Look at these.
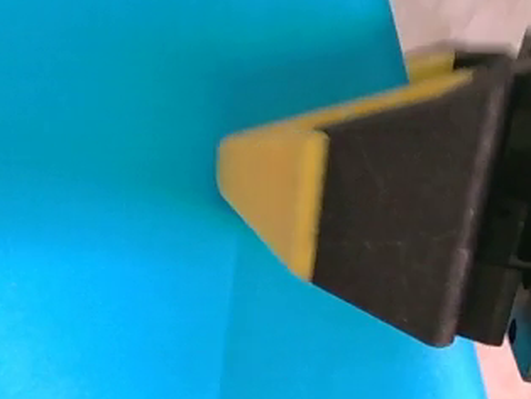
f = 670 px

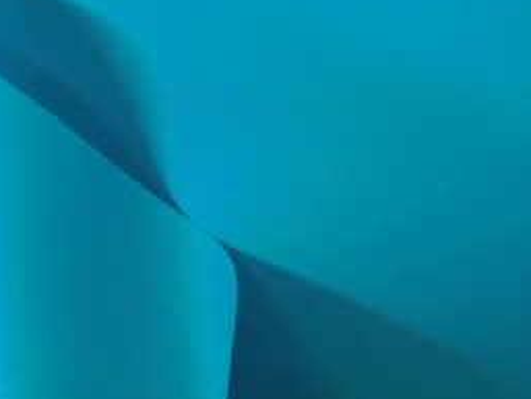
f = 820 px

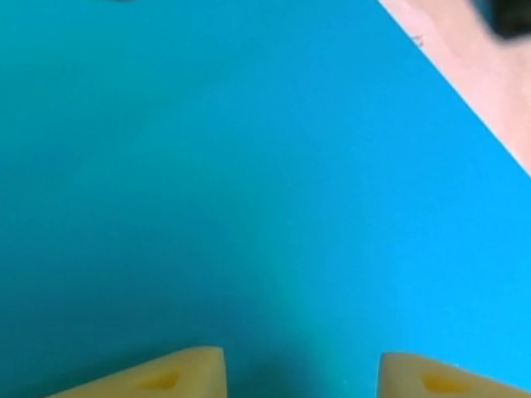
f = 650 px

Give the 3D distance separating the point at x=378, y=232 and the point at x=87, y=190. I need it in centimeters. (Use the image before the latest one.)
About 3.8 cm.
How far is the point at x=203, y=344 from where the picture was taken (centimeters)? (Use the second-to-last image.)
About 9.7 cm from the camera.
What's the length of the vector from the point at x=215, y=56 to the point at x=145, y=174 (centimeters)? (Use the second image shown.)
~1.7 cm
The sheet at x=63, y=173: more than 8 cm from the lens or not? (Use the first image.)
yep
